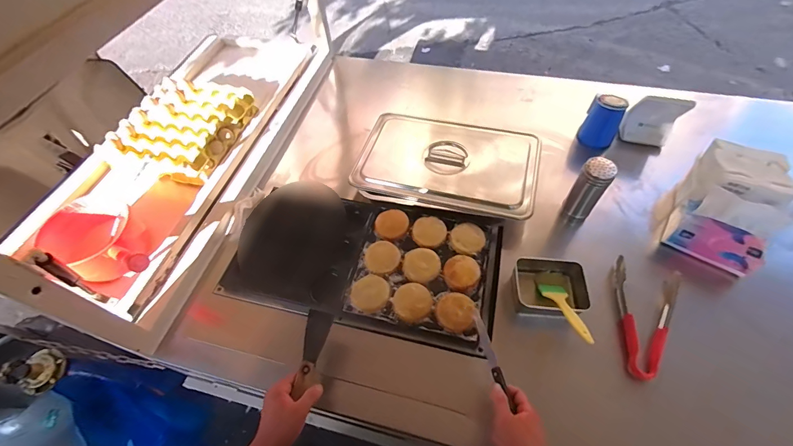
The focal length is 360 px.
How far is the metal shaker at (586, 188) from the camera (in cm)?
78.1
